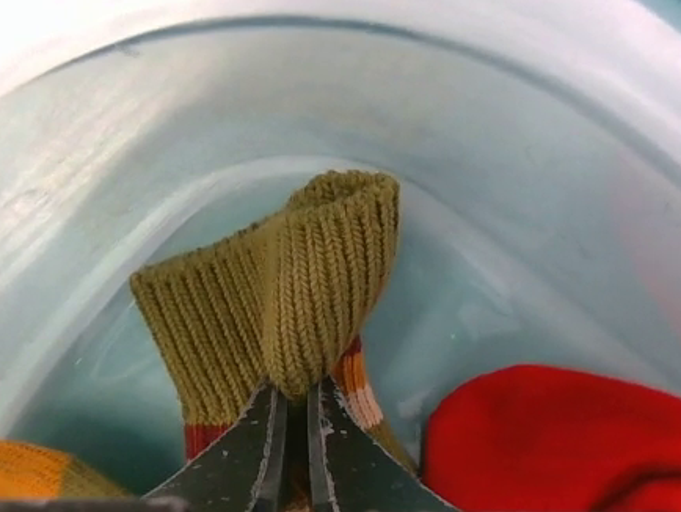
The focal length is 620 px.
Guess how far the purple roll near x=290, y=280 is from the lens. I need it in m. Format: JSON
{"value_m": null}
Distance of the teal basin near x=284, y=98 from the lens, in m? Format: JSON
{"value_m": 0.142}
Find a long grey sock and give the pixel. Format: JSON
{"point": null}
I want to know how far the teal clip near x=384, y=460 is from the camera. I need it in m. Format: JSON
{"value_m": null}
